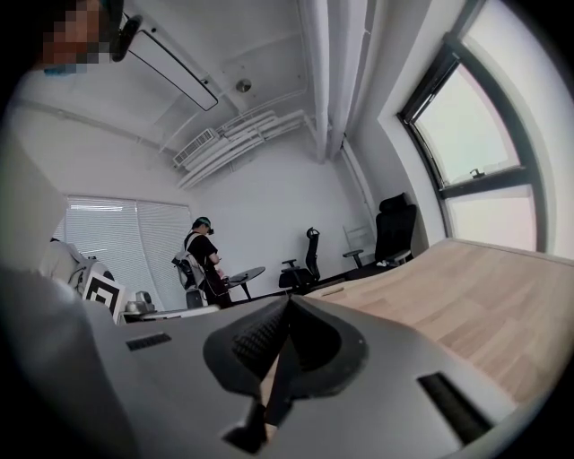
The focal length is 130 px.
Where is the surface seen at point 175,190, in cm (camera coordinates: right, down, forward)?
(-222.9, -76.4, 214.3)

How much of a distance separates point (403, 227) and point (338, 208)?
116.5cm

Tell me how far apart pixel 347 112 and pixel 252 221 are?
6.890 ft

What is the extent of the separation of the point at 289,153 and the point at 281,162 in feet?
0.76

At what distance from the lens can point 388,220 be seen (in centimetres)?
126.4

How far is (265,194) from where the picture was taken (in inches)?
93.28

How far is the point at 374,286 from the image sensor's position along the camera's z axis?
48.3 centimetres

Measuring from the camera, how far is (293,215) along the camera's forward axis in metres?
2.29

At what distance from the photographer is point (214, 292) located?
1278 mm

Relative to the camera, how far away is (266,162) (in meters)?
2.39

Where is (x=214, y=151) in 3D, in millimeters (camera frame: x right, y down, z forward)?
(-1279, -1349, 1969)

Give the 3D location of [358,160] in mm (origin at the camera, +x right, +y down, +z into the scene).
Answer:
(1017, -1027, 1751)

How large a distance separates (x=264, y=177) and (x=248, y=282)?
1.96 metres

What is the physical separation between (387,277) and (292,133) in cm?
278.1

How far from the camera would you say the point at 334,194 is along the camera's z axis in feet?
7.14

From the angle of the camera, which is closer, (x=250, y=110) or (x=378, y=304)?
(x=378, y=304)

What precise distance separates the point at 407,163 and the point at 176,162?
3228 millimetres

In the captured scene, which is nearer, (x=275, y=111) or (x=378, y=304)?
(x=378, y=304)

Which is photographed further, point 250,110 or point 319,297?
point 250,110

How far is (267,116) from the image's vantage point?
6.097 ft

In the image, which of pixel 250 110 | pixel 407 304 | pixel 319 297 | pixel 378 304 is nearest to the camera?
pixel 407 304

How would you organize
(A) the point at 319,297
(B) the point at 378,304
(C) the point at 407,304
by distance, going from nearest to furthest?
(C) the point at 407,304
(B) the point at 378,304
(A) the point at 319,297

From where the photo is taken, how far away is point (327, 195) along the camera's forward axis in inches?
86.52
